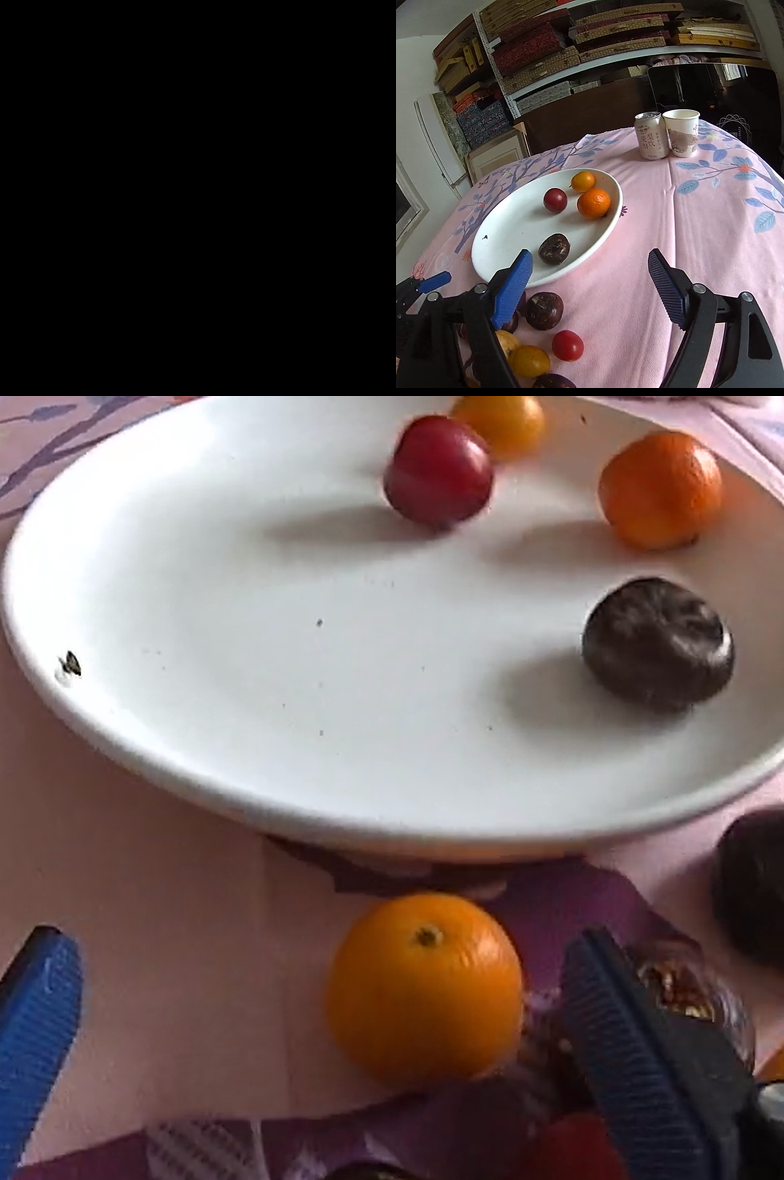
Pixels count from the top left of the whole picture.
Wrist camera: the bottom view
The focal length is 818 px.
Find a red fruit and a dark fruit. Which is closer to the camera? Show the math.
Red fruit: at (437, 467), depth ≈ 26.8 cm
Dark fruit: at (657, 644), depth ≈ 19.9 cm
Depths: 19.9 < 26.8
Closer to the camera: dark fruit
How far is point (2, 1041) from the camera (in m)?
0.085
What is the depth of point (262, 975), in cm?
16.8
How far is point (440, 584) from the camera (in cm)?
25.7
